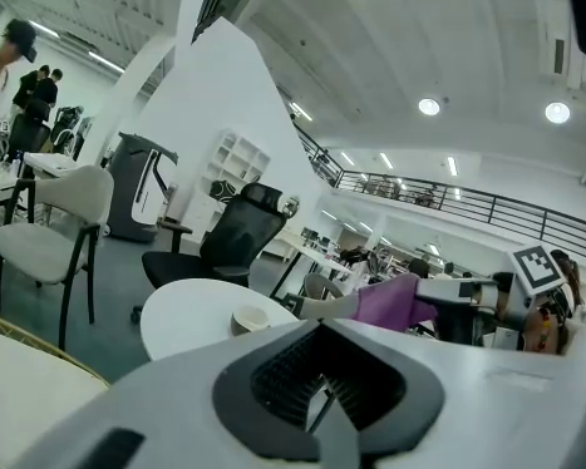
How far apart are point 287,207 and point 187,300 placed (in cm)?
395.1

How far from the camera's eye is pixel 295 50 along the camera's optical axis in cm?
421.6

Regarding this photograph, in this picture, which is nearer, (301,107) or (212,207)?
(212,207)

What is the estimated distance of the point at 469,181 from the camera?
3902 mm

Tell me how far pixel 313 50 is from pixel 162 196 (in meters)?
5.524

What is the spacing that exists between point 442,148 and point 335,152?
12.376ft

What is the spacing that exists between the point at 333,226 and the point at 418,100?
467.6 cm

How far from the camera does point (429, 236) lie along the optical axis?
4.634 meters

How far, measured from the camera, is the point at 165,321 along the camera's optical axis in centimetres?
40.9

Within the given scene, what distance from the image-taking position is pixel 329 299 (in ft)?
5.306

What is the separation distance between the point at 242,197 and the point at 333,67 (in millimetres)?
5602

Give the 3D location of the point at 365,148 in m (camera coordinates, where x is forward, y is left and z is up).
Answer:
(5.816, -2.438, 2.959)

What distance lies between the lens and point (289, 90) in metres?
5.337

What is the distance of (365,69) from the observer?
392.1cm

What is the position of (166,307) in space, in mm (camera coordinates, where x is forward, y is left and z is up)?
(454, 339, -194)

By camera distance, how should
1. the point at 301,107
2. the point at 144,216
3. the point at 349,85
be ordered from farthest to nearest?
1. the point at 301,107
2. the point at 349,85
3. the point at 144,216

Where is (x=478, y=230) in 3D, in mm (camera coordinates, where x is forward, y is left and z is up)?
(3198, -4277, 56)

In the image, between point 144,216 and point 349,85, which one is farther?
point 349,85

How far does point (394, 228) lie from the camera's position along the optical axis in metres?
5.383

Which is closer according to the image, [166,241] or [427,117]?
[166,241]

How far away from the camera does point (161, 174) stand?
188.5 cm

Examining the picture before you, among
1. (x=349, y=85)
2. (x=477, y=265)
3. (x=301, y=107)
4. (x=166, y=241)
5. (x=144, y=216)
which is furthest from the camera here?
(x=301, y=107)

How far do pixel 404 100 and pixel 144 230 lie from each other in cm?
653.2
